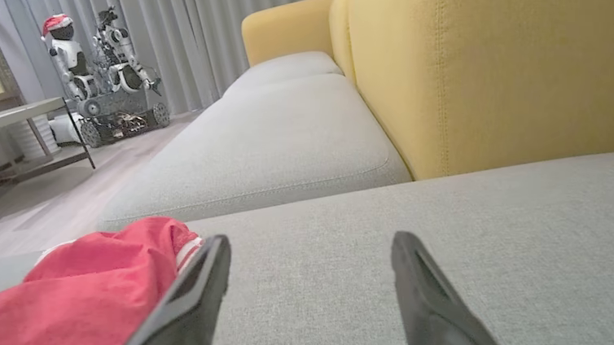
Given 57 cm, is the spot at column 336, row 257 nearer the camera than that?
Yes

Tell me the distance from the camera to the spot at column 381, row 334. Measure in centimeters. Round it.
24 cm

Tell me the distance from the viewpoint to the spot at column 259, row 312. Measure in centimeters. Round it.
28 cm

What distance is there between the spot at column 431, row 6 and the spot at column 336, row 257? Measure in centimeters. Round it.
37 cm

